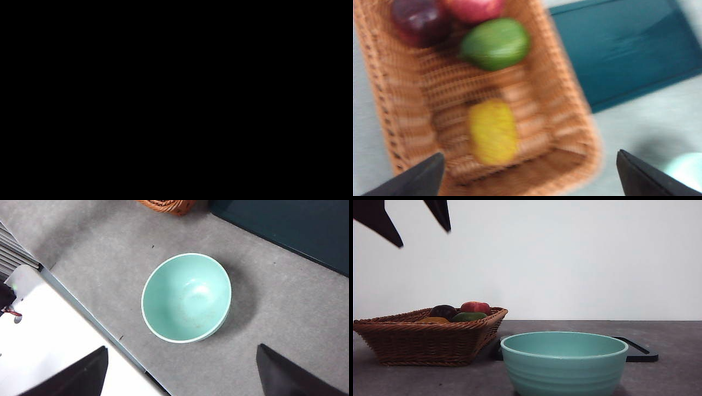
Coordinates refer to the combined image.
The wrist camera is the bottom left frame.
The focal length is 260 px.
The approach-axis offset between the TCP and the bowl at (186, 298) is 25 centimetres.
